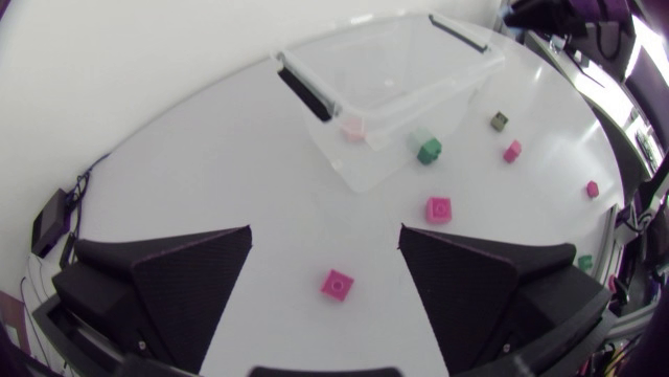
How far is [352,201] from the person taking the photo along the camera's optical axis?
0.332m

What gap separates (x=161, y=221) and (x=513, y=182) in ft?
2.029

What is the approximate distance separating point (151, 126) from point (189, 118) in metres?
0.129

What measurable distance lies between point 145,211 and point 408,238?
44.4 cm

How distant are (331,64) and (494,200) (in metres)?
0.340

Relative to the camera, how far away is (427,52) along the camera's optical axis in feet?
1.209

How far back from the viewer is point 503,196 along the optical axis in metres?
0.313

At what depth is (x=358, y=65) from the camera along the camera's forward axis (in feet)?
1.213

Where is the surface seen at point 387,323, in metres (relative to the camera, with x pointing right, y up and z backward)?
(0.076, -0.185, -0.240)

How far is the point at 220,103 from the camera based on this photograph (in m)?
0.474

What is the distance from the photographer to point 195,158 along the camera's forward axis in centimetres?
39.5

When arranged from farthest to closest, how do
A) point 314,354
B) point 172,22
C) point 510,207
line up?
point 172,22, point 510,207, point 314,354

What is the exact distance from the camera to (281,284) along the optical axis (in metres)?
0.276

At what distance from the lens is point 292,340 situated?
235 mm

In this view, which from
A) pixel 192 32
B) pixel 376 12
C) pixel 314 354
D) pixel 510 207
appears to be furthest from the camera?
pixel 376 12

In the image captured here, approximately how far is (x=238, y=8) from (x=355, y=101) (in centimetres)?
34.3

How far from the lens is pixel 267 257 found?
296mm

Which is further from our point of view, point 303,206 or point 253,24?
point 253,24

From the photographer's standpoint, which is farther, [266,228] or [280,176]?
[280,176]

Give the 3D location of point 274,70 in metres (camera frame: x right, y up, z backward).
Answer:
(-0.120, 0.238, -0.521)

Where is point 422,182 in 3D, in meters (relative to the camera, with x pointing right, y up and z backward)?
(0.149, -0.018, -0.339)

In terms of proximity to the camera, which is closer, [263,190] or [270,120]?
[263,190]

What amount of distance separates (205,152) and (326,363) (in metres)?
0.395
